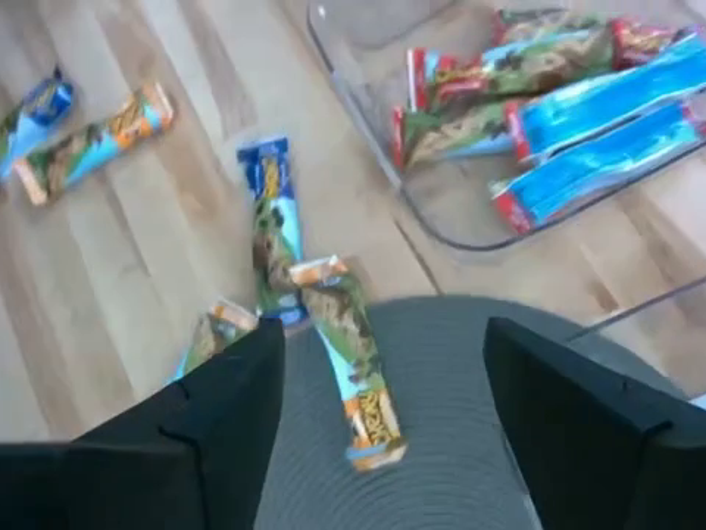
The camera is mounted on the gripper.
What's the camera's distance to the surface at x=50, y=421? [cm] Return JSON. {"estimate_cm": 35.5}
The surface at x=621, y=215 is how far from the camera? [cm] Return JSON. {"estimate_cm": 29.4}
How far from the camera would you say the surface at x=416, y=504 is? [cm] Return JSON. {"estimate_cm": 28.7}
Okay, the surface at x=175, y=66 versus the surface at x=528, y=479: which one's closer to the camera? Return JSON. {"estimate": "surface at x=528, y=479"}
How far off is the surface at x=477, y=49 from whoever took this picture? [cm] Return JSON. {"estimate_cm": 33.4}
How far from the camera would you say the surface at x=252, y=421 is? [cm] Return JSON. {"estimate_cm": 8.0}
